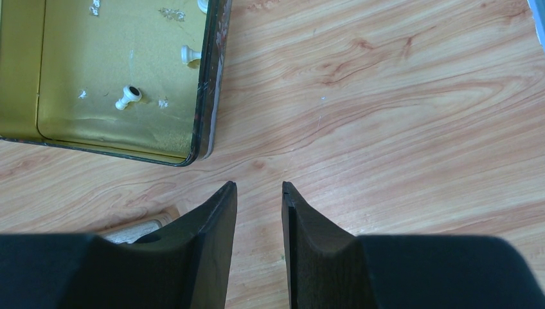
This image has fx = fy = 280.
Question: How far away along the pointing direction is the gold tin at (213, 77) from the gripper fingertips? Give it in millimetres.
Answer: That'd be 103 mm.

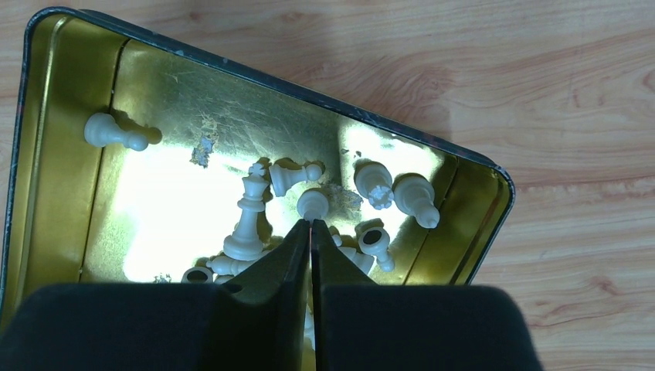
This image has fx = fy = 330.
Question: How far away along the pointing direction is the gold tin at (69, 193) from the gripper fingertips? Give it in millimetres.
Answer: That'd be 10 mm.

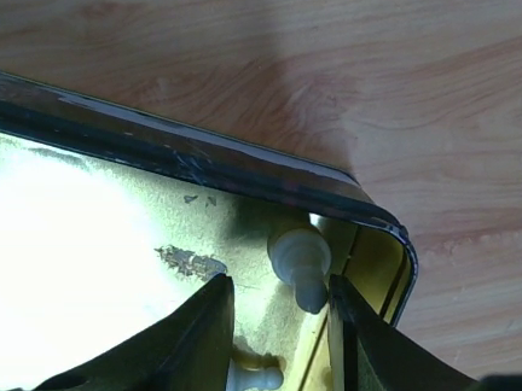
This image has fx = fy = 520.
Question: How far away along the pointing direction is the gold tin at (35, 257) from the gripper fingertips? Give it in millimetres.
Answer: That'd be 15 mm.

